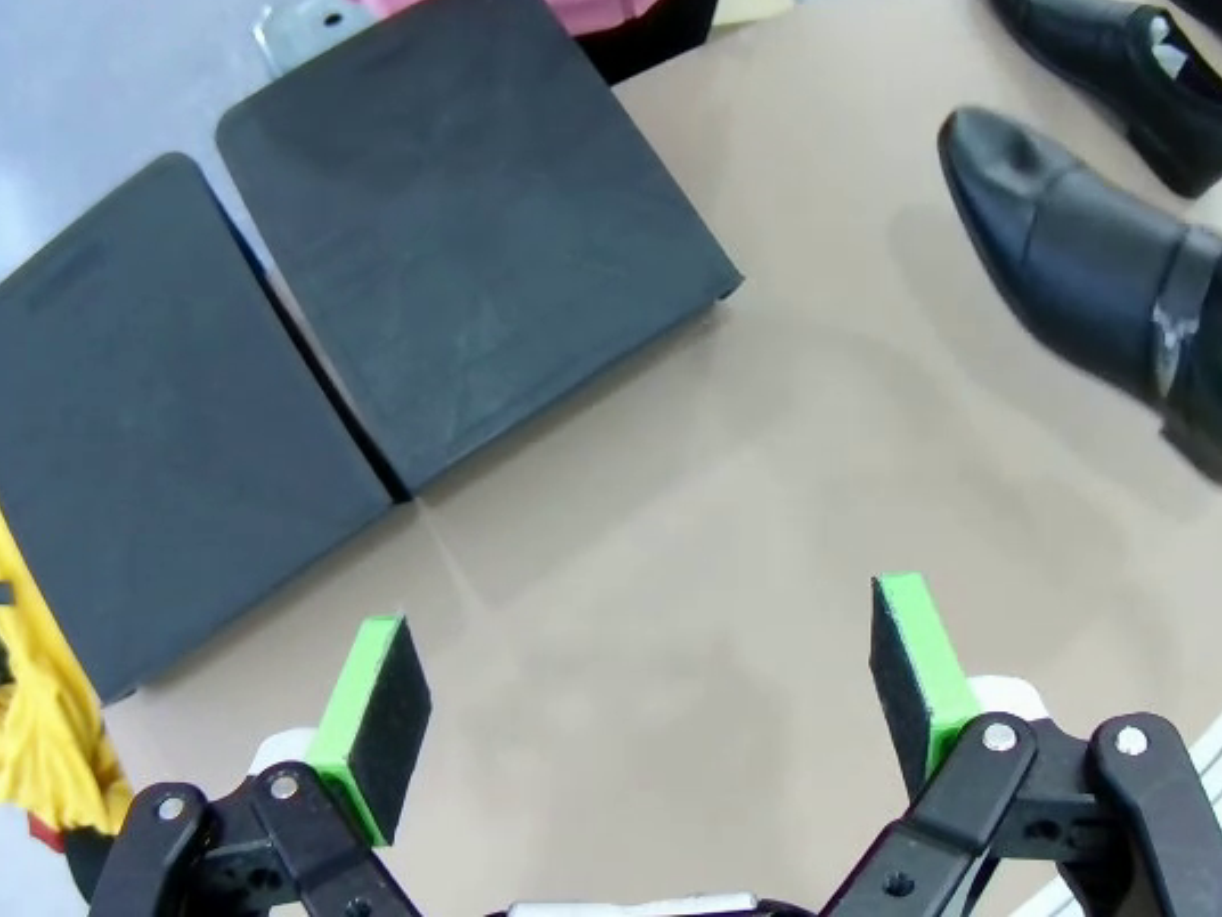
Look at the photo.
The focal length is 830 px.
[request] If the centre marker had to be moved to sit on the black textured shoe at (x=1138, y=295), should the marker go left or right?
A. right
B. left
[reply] A
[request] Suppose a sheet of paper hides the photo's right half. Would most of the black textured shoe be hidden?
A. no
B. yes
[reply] B
